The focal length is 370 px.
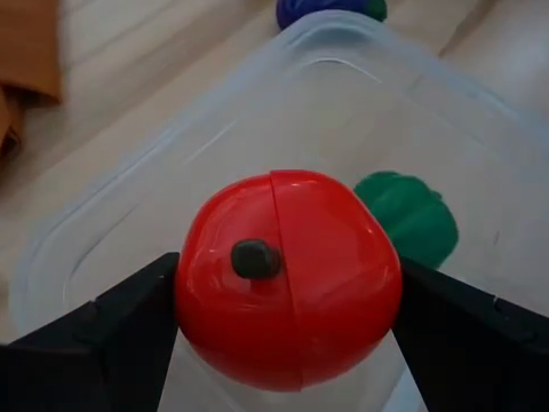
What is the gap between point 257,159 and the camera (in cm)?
20.5

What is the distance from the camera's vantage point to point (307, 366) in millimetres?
83

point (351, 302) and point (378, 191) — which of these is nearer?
point (351, 302)

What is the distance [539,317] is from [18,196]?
0.20m

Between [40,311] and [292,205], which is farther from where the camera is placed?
[40,311]

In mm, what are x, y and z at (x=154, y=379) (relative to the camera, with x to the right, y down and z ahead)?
(-27, 39, 81)

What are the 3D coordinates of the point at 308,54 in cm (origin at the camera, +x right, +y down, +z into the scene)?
(2.2, -10.1, 24.9)

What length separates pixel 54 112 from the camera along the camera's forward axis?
0.20m

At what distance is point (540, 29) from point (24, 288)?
15.26 inches

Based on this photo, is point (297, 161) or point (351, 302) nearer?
point (351, 302)

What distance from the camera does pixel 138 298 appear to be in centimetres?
7.4

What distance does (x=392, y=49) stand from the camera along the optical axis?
0.864ft

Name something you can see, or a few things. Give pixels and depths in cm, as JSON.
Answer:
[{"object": "red toy fruit", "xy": [287, 278], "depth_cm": 8.1}]

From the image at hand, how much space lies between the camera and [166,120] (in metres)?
0.21

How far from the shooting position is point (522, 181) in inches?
8.93

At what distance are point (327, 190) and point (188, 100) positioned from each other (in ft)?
0.49

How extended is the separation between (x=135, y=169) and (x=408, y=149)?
0.16 m

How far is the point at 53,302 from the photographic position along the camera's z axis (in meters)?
0.15
